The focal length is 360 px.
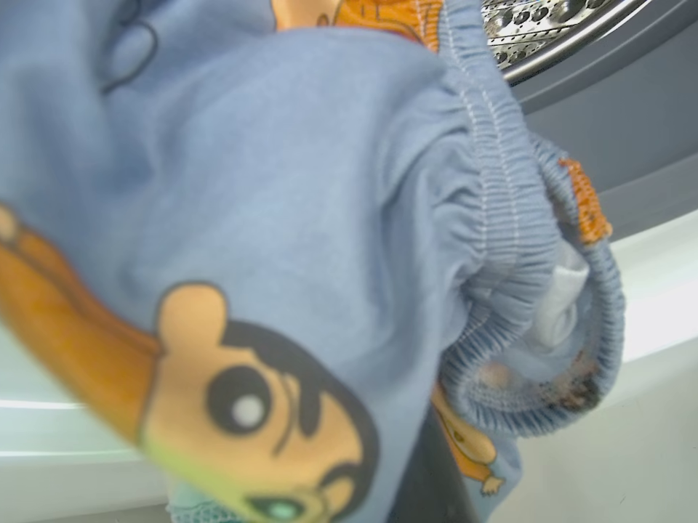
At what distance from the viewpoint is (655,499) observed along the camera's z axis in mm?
357

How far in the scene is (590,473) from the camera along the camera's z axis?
36.5 cm

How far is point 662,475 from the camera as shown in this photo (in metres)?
0.375

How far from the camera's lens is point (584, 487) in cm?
35.6

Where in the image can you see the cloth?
(289, 182)

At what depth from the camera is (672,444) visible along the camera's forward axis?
0.403 m

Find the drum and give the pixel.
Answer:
[543, 22]

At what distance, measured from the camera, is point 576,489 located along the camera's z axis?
354 millimetres

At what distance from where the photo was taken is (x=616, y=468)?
1.226 ft

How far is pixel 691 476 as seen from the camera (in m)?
0.380
